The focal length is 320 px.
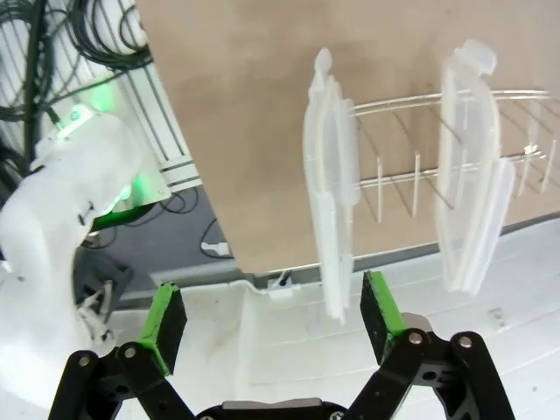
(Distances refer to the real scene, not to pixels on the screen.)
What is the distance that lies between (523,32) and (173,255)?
1.82m

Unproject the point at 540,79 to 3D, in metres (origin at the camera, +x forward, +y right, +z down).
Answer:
(0.265, 0.307, -0.163)

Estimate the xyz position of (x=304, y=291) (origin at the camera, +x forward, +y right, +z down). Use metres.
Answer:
(1.702, 0.112, 0.418)

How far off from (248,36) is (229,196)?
0.606ft

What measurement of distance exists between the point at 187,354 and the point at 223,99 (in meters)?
1.56

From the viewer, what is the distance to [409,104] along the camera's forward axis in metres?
0.30

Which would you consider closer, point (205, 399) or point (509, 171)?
point (509, 171)

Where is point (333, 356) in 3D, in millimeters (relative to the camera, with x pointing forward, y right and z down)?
(1388, 237, 667)

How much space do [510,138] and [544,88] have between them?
0.08 meters

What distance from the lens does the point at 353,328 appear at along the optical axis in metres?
1.47

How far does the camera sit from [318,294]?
1669 mm

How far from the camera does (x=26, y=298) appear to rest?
237mm

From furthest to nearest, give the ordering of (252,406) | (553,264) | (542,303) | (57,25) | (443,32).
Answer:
(553,264)
(542,303)
(57,25)
(443,32)
(252,406)

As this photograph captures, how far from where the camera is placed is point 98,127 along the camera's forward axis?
41.6cm

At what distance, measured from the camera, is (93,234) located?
1.656 feet

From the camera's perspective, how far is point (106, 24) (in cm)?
36.0

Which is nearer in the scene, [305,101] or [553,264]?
[305,101]

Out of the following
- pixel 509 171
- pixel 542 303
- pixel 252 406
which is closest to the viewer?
pixel 252 406

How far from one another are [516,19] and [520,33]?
0.055 feet

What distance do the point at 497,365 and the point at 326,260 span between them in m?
1.35

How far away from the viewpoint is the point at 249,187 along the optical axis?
368mm

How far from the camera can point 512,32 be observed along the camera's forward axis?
0.24 meters

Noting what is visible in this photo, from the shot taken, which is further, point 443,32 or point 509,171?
point 443,32
